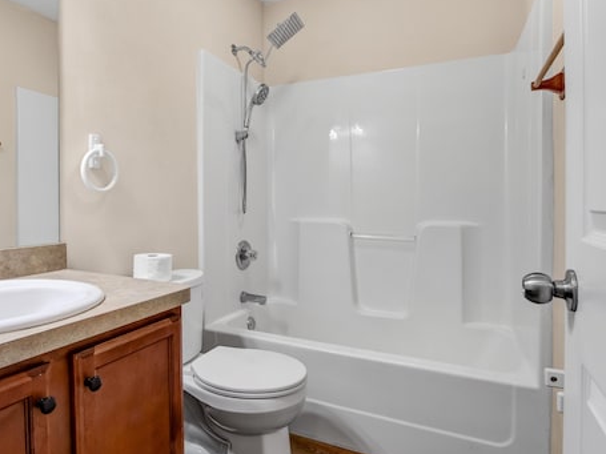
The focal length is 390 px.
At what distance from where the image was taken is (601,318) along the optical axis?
1.91ft

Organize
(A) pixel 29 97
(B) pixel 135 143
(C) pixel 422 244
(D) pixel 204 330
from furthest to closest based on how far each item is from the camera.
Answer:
(C) pixel 422 244 → (D) pixel 204 330 → (B) pixel 135 143 → (A) pixel 29 97

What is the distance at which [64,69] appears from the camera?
1308mm

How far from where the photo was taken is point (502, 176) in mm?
2280

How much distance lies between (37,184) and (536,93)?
1.98 m

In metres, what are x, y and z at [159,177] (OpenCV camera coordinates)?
(-0.69, -0.23, 1.77)

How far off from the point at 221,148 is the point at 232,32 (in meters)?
0.77

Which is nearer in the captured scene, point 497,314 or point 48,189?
point 48,189

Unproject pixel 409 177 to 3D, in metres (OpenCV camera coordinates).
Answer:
(0.62, -0.30, 2.44)

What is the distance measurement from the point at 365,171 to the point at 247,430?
5.43ft

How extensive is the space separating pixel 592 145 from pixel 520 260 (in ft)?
5.50

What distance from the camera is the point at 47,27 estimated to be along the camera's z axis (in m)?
1.25

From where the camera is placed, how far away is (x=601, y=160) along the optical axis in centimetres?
57

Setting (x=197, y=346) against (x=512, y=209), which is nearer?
(x=197, y=346)

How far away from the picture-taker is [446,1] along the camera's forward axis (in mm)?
2362

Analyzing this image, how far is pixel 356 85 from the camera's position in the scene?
2.50 m

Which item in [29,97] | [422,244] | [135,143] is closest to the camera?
[29,97]

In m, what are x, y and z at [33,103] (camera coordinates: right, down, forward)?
(-0.93, -0.43, 1.22)

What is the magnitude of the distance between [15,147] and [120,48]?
0.62m

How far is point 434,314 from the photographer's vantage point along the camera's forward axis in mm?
2368

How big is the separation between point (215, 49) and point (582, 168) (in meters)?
2.01

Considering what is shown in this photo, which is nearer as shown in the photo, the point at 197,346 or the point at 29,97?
the point at 29,97

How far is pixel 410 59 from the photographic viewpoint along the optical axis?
7.97ft
